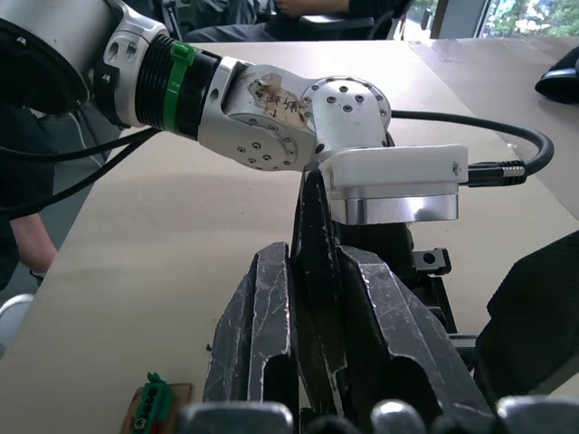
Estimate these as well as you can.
How far away does pixel (425, 318) sit from the point where this was shot? Report lengths in centimeters. Tell me briefly.
Answer:
Somewhere near 6.5 cm.
How far away does pixel (384, 207) sit from the point where this was shot? Report lengths in centimeters. Tell me briefly.
Answer:
Somewhere near 12.1 cm.
How far away does pixel (59, 263) sit from the point where this was shot? Report lengths in centimeters. Tell me briefly.
Answer:
Somewhere near 23.6 cm.
How far away does pixel (104, 18) sit from the point where this was shot? Report lengths in centimeters. Tell me briefly.
Answer:
Somewhere near 20.2 cm.
How far away does pixel (540, 286) sit from the point where this was shot? Report lengths in centimeters. Tell me briefly.
Answer:
Somewhere near 9.7 cm.
How far away does pixel (130, 412) sit from the point where this was shot? Report lengths in centimeters. Tell me briefly.
Answer:
Somewhere near 16.6 cm.
what is distance of pixel (489, 72) to the camera
Report lengths in centimeters. Tell me briefly.
Answer:
Looks like 49.9 cm.
